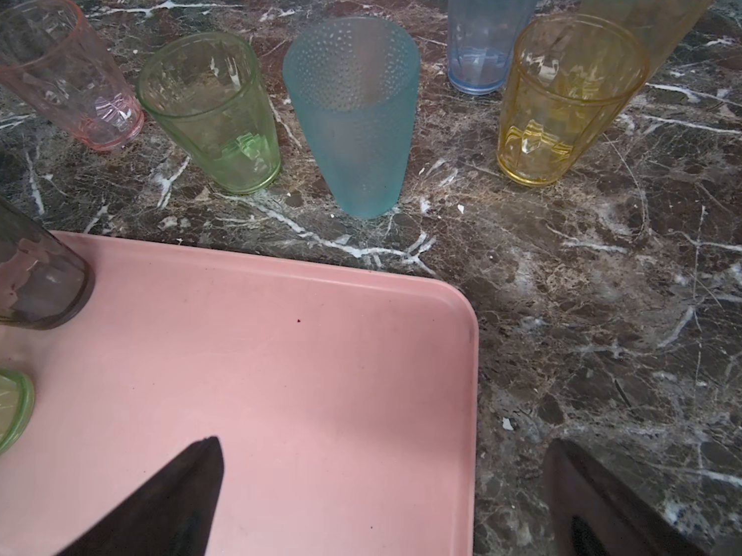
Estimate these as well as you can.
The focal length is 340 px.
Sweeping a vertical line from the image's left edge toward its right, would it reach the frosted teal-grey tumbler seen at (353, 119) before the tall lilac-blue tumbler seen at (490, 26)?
Yes
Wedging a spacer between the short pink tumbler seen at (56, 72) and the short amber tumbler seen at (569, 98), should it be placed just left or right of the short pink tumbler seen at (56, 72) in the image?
Right
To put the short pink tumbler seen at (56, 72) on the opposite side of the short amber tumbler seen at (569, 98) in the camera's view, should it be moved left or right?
Right
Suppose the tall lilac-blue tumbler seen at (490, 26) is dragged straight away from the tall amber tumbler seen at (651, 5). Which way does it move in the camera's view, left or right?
Left
